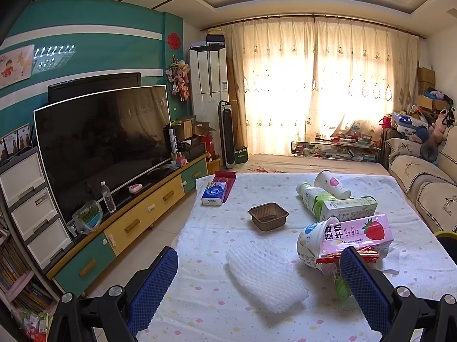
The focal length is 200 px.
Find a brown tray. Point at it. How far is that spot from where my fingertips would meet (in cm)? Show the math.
Where the fingertips would meet: pixel (255, 247), depth: about 13.1 cm
Brown tray: pixel (273, 212), depth: about 45.3 cm
Ahead = object depth - fingertip depth = 45.3 - 13.1 = 32.2 cm
Right of the fingertips: about 3.9 cm
Down from the fingertips: about 0.3 cm
Total distance = sqrt(ahead^2 + right^2 + down^2) = sqrt(32.2^2 + 3.9^2 + 0.3^2) = 32.4 cm
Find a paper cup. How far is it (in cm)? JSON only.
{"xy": [324, 180], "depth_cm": 47.1}
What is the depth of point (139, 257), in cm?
125.8
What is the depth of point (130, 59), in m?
1.38
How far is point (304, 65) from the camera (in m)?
2.31
